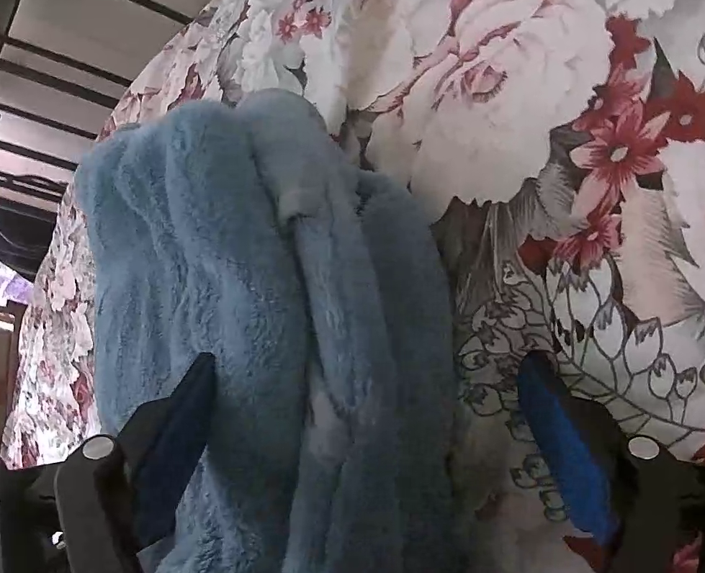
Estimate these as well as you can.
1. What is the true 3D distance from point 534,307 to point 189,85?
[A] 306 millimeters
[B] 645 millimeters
A
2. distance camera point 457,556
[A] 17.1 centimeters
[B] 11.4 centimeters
B
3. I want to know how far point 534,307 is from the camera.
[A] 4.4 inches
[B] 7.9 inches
A
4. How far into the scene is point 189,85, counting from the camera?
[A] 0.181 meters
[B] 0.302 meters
B
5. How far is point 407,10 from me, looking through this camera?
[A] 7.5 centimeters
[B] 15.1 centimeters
B
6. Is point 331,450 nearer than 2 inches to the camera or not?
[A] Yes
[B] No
B
